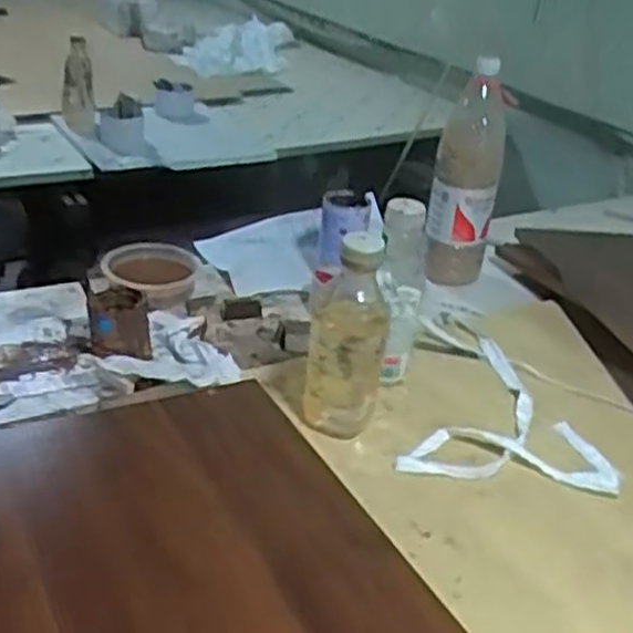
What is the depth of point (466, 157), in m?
1.119
